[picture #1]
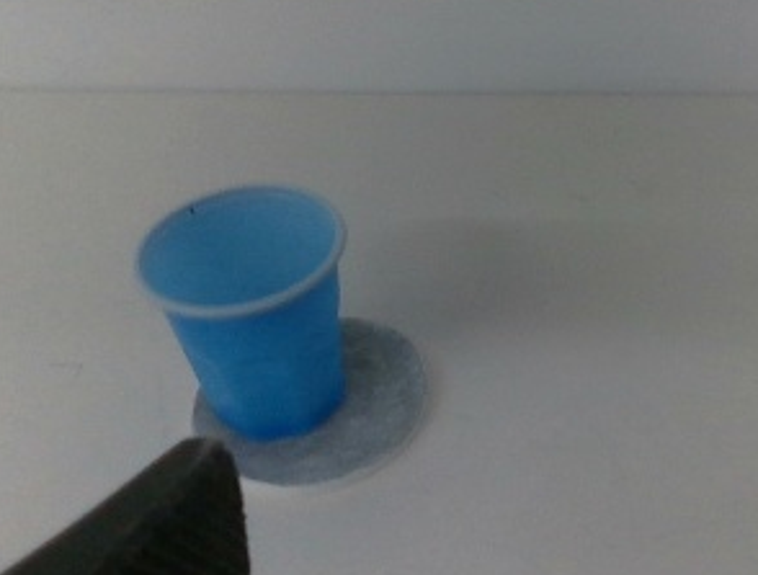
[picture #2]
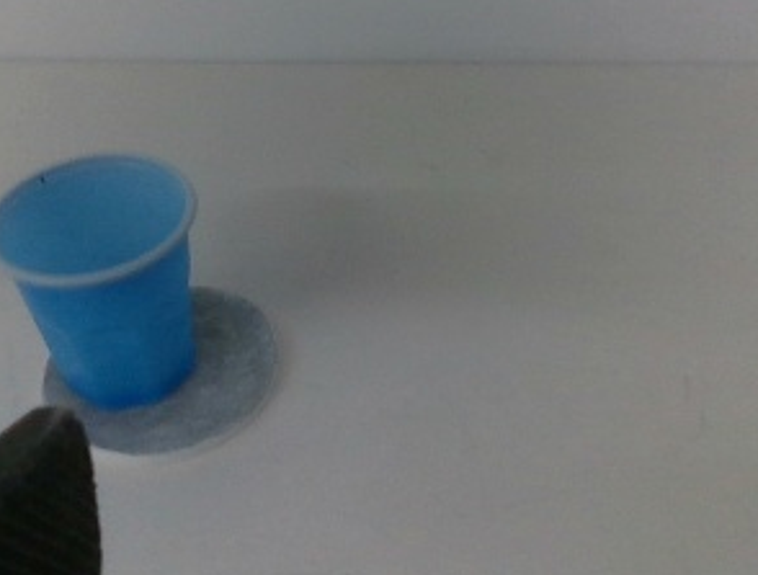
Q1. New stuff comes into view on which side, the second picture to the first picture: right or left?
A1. left

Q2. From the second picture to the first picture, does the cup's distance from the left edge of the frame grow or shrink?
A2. grow

